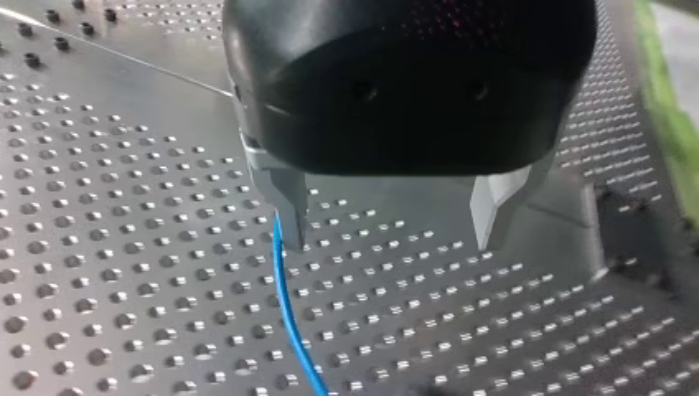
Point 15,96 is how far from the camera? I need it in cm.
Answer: 32.8 cm
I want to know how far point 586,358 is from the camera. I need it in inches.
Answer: 11.1 in
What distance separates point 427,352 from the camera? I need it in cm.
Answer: 26.2 cm
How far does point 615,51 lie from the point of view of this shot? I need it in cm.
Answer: 64.1 cm
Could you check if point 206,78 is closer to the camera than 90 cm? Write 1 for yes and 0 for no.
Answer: 1
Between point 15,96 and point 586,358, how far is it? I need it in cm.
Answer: 38.8 cm
